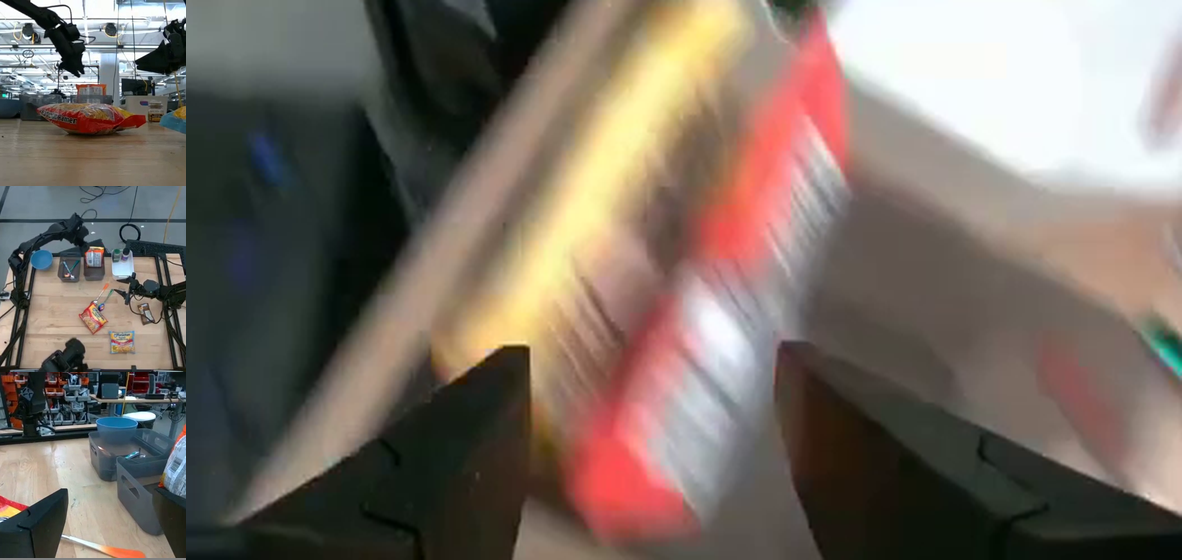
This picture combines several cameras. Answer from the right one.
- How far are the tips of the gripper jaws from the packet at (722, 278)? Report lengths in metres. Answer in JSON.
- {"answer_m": 0.057}
